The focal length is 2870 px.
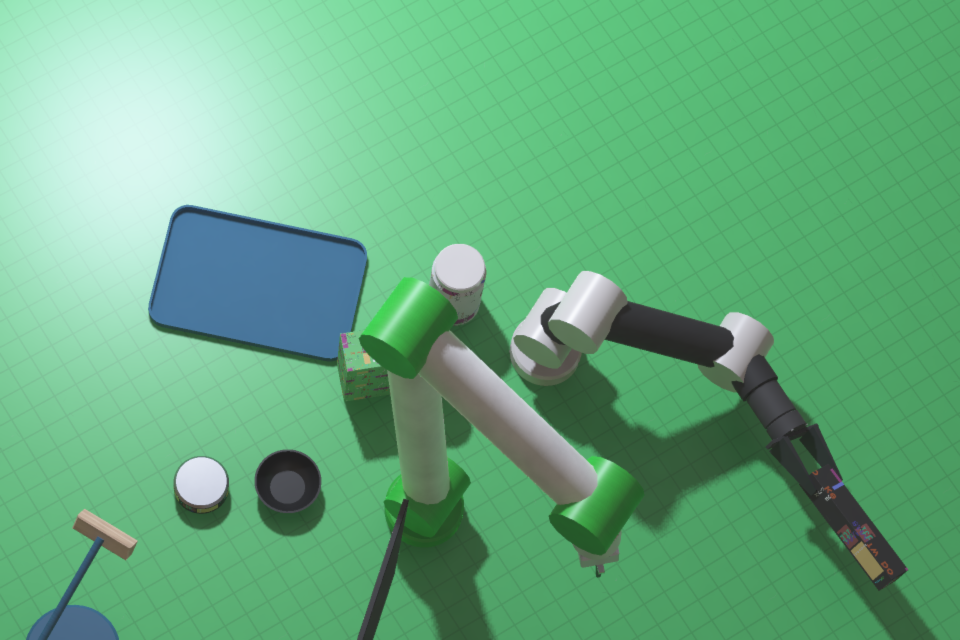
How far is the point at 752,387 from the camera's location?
4420 millimetres

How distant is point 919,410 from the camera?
180.29 inches

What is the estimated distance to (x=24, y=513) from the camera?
439.6 centimetres

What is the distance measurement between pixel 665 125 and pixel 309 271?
643 millimetres

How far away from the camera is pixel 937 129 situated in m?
4.765

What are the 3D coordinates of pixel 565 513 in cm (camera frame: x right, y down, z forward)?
(11.6, 26.3, 390.7)

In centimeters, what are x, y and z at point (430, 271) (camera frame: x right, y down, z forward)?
(-7.9, -7.8, 459.7)

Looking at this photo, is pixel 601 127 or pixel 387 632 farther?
pixel 601 127

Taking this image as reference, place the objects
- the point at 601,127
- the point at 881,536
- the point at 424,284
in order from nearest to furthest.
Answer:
the point at 424,284 → the point at 881,536 → the point at 601,127

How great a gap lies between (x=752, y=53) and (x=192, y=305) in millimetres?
1031

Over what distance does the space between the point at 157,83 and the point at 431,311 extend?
1.054 meters

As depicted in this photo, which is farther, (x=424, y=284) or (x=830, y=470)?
(x=830, y=470)

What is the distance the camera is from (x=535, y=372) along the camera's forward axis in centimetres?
451.2

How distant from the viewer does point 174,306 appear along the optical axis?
14.883 feet

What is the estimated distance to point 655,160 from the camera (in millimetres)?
4702

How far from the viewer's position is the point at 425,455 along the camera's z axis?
163.30 inches

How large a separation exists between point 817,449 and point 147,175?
45.44 inches
